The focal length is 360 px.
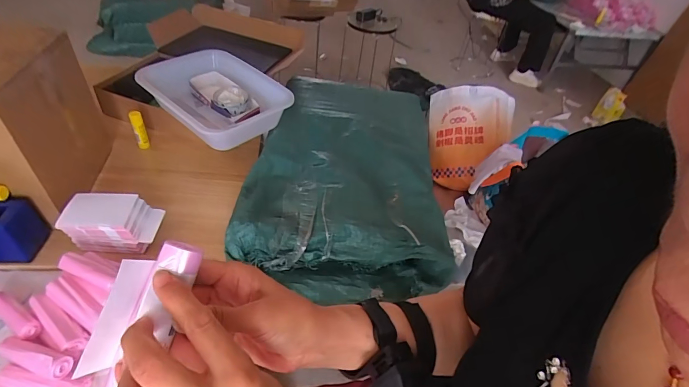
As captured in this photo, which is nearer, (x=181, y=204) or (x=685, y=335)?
(x=685, y=335)

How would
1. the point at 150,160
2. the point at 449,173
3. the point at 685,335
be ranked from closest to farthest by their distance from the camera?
the point at 685,335 → the point at 150,160 → the point at 449,173

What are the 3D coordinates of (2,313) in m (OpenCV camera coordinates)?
(-0.536, 0.188, 0.564)

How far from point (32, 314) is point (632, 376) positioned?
741 mm

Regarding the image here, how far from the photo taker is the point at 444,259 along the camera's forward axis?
0.729m

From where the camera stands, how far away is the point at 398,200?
859mm

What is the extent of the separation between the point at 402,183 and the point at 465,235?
0.209 metres

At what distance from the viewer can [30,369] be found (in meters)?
0.510

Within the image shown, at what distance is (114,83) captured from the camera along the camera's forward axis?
997 mm

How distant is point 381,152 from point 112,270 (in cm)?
63.3

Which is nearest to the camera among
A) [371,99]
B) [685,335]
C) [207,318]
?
[685,335]

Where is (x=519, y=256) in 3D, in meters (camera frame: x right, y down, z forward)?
(0.142, 0.051, 0.292)

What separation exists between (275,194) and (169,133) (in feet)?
1.374

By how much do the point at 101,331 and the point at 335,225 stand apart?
532mm

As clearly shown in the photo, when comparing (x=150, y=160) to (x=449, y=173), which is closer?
(x=150, y=160)

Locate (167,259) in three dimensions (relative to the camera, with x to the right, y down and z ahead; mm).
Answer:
(-125, 47, 255)

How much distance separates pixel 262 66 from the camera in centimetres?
128.6

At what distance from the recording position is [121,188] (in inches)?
33.38

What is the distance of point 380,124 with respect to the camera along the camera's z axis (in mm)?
1069

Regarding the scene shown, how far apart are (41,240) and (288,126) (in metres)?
0.573

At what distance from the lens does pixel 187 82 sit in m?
0.977

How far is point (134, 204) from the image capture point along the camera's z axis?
2.271 ft
